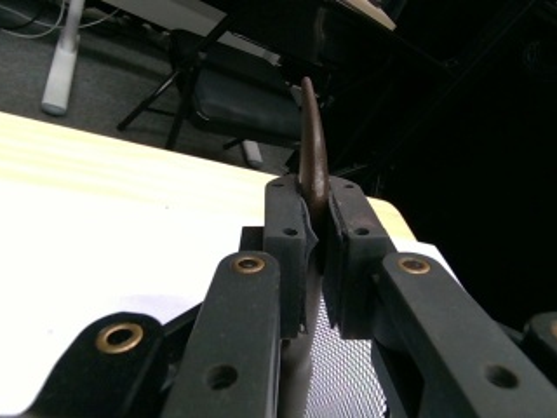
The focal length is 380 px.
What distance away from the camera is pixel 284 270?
84 millimetres

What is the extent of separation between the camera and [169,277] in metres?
0.282

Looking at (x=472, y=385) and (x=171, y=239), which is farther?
(x=171, y=239)

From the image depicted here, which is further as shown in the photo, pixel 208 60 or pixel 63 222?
pixel 208 60

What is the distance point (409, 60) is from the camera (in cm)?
111.6

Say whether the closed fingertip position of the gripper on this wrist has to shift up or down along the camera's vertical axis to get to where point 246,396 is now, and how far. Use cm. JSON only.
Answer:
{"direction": "down", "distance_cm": 1.7}

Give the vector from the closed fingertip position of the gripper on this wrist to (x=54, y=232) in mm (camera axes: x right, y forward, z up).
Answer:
(-164, 145, -10)

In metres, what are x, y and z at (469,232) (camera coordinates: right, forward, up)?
(0.605, 1.182, -0.075)

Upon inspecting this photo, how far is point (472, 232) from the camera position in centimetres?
117.5

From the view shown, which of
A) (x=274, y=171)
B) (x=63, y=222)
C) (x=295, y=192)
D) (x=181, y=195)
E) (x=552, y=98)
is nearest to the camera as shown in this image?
(x=295, y=192)

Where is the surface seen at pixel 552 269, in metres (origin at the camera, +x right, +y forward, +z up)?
(0.721, 0.973, -0.158)

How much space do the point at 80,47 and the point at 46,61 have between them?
20.2 cm

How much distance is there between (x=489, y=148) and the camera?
1163 mm

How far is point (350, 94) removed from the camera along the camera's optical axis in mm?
1302

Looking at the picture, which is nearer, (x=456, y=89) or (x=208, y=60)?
(x=208, y=60)

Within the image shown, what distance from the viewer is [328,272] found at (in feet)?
0.321

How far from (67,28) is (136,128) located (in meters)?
0.419

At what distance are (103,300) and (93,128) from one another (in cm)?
117.1

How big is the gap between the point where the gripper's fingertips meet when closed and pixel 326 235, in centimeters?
1.2

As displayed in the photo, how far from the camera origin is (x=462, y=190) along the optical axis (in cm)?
122.2

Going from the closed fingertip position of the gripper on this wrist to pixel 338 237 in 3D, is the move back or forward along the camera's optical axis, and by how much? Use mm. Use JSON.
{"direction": "back", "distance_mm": 25}

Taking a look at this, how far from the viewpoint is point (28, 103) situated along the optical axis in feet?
3.859

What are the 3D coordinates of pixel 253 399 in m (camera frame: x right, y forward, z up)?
(-0.003, 0.047, -0.024)

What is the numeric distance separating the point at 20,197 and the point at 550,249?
1165mm

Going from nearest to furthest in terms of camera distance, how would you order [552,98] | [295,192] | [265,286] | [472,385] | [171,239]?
[472,385]
[265,286]
[295,192]
[171,239]
[552,98]

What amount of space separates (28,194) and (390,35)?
101.8cm

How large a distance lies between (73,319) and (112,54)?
1643 millimetres
